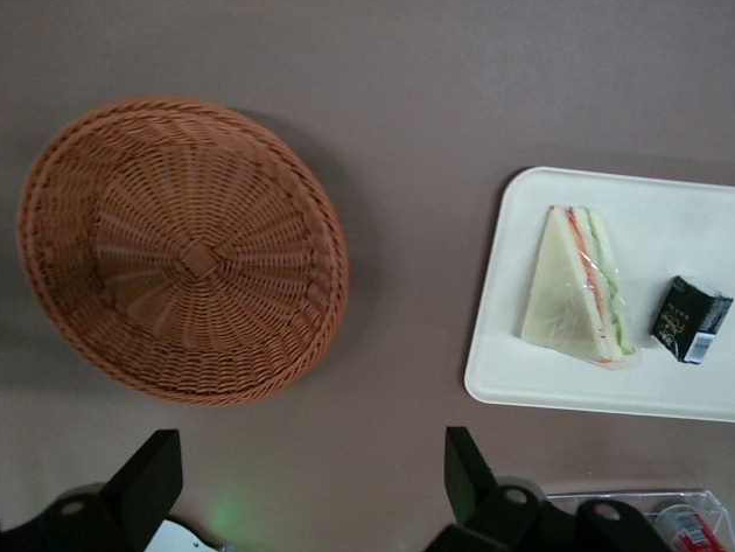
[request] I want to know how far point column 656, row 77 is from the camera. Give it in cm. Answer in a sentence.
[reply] The estimated depth of point column 656, row 77 from the camera is 39.5 cm.
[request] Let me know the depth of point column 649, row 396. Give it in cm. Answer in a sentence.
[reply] The range from the camera to point column 649, row 396 is 52.1 cm.
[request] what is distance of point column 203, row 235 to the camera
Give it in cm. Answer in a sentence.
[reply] Point column 203, row 235 appears at a camera distance of 43.7 cm.
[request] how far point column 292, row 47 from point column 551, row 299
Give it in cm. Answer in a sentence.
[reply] The 3D distance between point column 292, row 47 and point column 551, row 299 comes to 33.1 cm.
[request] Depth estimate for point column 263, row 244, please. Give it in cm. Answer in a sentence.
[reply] The image puts point column 263, row 244 at a depth of 43.9 cm.
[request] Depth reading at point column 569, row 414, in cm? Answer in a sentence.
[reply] Point column 569, row 414 is at a depth of 53.4 cm.
